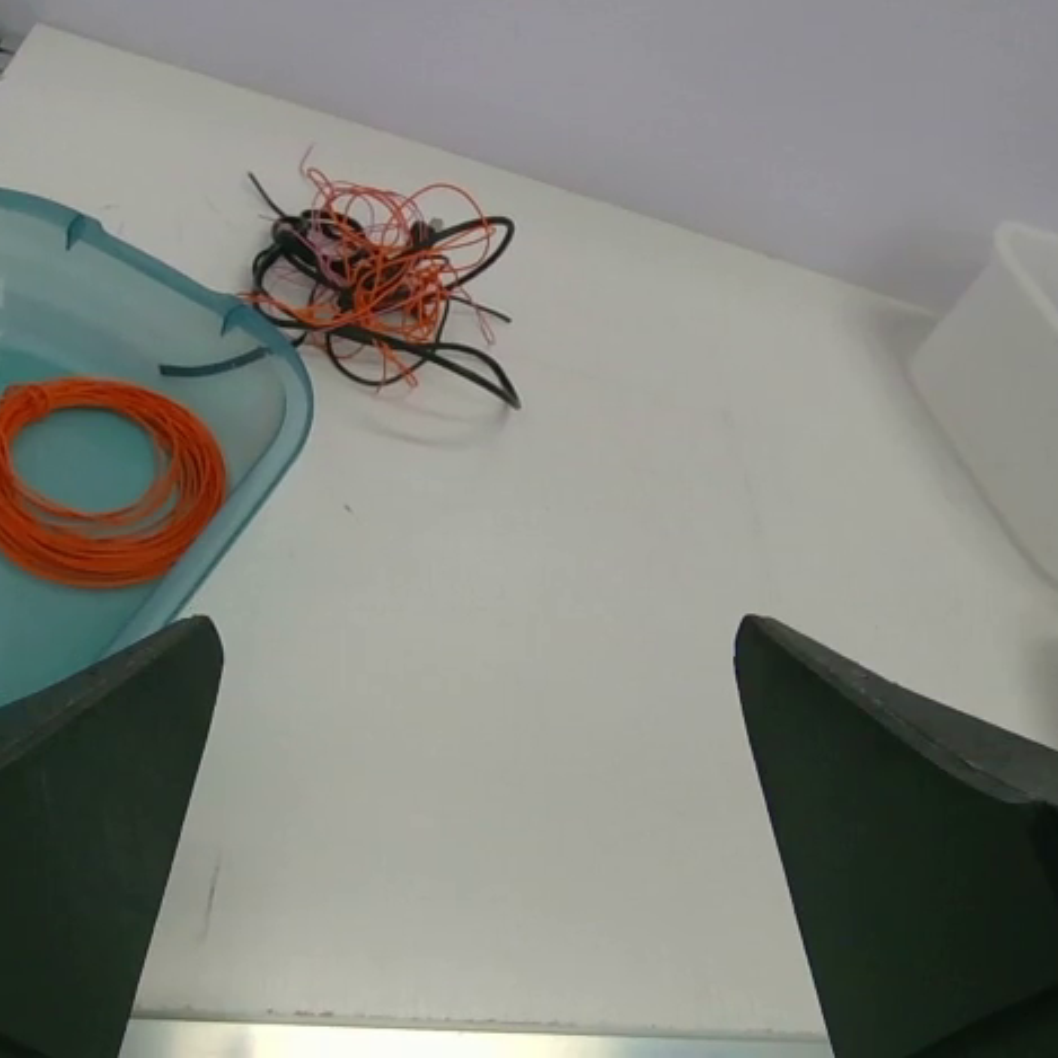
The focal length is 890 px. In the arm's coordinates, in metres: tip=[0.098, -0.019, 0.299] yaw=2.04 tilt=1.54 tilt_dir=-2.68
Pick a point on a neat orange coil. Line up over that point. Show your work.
Neat orange coil: at (113, 549)
Spot straight below the gripper: (258, 970)
Offset right in the image ≈ -0.105 m
Offset up in the image ≈ 0.189 m
Image right, in the arm's axes = (cos(yaw), sin(yaw)) = (cos(2.04), sin(2.04)) = (-0.452, 0.892)
Image up, in the arm's axes = (-sin(yaw), cos(yaw)) = (-0.892, -0.452)
Move = offset right · image right + offset up · image up = -0.105 · (-0.452, 0.892) + 0.189 · (-0.892, -0.452) = (-0.121, -0.179) m
Target = tip + move = (0.098, -0.019) + (-0.121, -0.179) = (-0.023, -0.198) m
Length of the move = √((-0.121)² + (-0.179)²) = 0.216 m
Lined up before moving (within 0.02 m)? 0.216 ≥ 0.02, so no
